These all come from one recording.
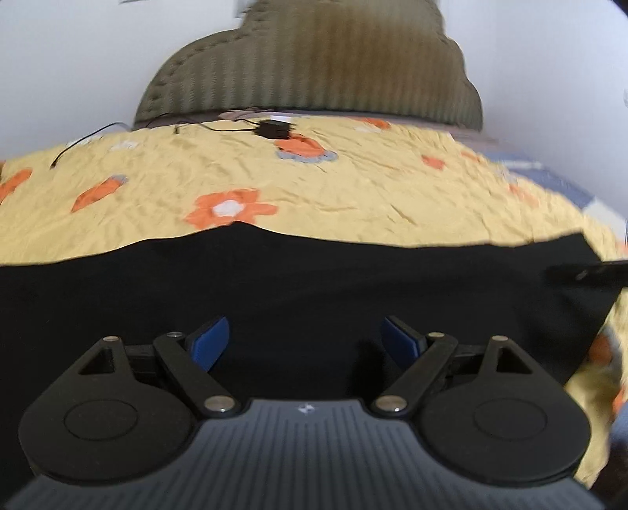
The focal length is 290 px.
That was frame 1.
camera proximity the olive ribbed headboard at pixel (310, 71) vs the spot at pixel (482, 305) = The spot at pixel (482, 305)
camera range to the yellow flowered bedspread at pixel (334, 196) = 35.8 centimeters
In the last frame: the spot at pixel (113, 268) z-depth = 18.5 centimeters
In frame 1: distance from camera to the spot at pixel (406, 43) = 117.5 centimeters
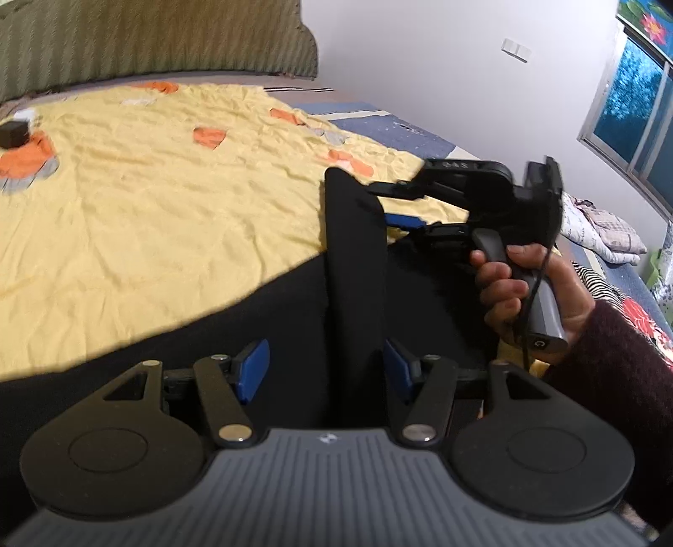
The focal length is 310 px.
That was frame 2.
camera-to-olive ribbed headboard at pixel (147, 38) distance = 75.5 centimeters
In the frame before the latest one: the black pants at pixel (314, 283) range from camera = 20.9 centimeters
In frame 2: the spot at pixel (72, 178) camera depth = 23.8 centimeters
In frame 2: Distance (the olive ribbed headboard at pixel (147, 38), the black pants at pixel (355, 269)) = 118.8 centimeters
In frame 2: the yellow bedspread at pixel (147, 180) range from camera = 27.7 centimeters
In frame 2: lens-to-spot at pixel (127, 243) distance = 20.8 centimeters
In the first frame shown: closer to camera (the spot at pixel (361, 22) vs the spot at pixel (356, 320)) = The spot at pixel (356, 320)
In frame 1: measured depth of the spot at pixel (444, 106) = 152.5 centimeters
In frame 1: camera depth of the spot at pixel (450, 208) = 37.9 centimeters
